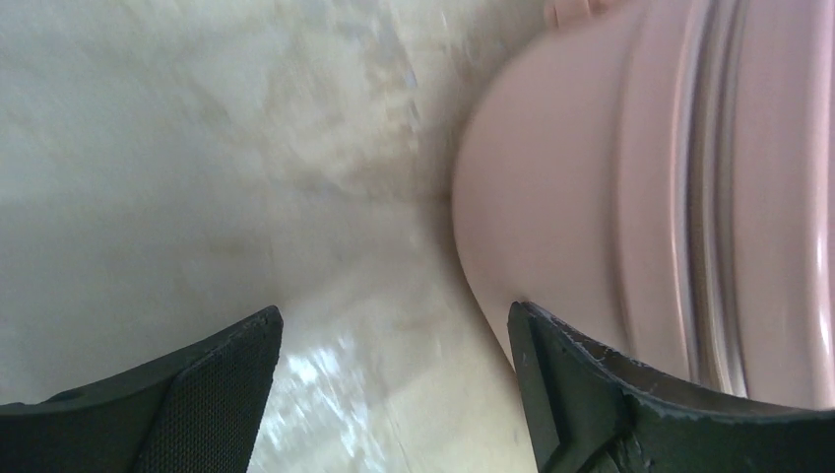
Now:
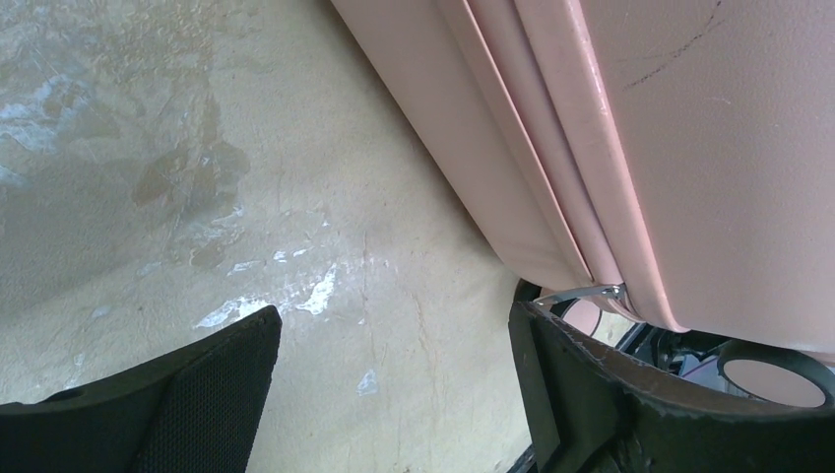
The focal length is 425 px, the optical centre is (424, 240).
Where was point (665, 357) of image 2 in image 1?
out of view
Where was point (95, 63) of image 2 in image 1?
out of view
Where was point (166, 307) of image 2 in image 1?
out of view
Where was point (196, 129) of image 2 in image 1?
out of view
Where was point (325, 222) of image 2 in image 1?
out of view
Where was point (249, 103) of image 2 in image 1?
out of view
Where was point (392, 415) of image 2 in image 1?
out of view
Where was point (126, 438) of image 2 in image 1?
on the gripper
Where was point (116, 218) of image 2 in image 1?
out of view
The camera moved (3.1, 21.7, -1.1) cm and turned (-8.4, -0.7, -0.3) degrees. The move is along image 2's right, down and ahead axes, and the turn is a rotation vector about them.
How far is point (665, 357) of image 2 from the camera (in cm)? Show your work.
Match in image 1: out of view, so can't triangulate
Depth by eye ≈ 61.2 cm
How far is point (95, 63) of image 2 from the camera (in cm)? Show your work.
Match in image 1: out of view, so can't triangulate
Depth by eye ≈ 15.4 cm
